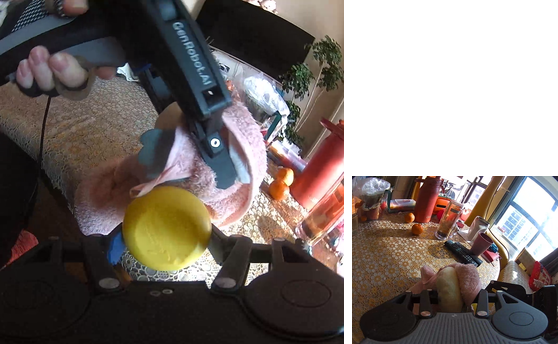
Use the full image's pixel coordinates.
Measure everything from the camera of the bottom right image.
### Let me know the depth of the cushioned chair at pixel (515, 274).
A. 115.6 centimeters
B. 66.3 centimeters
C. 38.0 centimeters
B

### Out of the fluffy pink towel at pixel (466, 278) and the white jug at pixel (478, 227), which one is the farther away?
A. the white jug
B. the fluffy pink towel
A

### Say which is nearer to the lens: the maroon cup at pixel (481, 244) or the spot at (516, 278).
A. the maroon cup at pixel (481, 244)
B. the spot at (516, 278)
A

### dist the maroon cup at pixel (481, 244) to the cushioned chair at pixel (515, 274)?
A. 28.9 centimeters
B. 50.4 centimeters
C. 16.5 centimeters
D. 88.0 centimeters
B

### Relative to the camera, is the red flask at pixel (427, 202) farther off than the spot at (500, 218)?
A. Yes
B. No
B

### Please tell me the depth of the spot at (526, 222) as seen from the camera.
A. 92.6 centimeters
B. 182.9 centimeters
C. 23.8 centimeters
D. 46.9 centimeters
B

